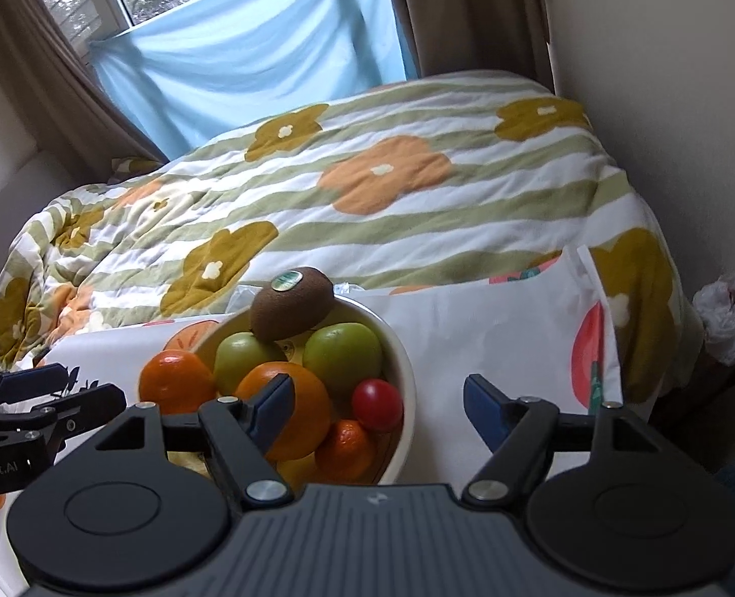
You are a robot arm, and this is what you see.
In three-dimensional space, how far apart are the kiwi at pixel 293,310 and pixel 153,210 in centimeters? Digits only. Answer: 102.8
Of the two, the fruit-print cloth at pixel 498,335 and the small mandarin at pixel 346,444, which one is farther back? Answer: fruit-print cloth
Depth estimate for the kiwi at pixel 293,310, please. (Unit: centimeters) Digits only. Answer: 25.0
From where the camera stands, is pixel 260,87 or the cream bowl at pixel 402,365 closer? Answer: cream bowl at pixel 402,365
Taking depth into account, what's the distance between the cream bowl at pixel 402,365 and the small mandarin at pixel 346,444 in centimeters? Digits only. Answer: 6.0
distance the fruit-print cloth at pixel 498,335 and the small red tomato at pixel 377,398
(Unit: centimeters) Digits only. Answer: 10.6
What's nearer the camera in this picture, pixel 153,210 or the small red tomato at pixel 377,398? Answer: small red tomato at pixel 377,398
